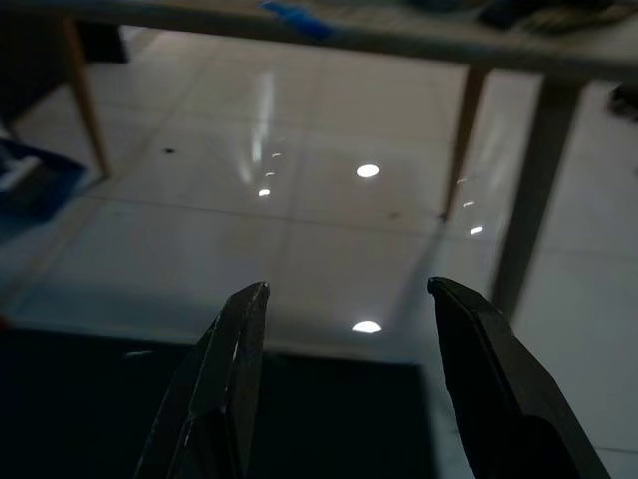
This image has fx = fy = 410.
Q1. Estimate how far from the lens the point at (508, 21) is. Answer in inches.
A1. 14.0 in.

Q2. The point at (449, 285) — depth? Answer in inches.
A2. 4.1 in.

Q3. How far does the camera sit from the point at (563, 47)? Answer in inches.
A3. 13.2 in.

Q4. Is it more than 5.1 in from the camera to the point at (486, 368)?
A4. Nope.

Q5. Estimate the distance from the camera to the point at (395, 26). Answer in inches.
A5. 13.4 in.

